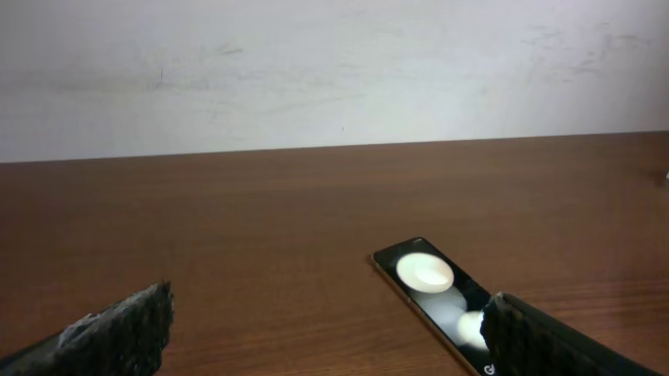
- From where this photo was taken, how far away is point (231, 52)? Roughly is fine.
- approx. 54 cm
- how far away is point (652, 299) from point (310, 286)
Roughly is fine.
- approx. 33 cm
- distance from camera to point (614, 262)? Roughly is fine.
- approx. 37 cm
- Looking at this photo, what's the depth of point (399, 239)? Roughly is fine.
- approx. 40 cm
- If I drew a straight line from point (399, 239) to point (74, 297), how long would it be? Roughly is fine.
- approx. 33 cm
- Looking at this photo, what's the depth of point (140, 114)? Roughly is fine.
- approx. 56 cm
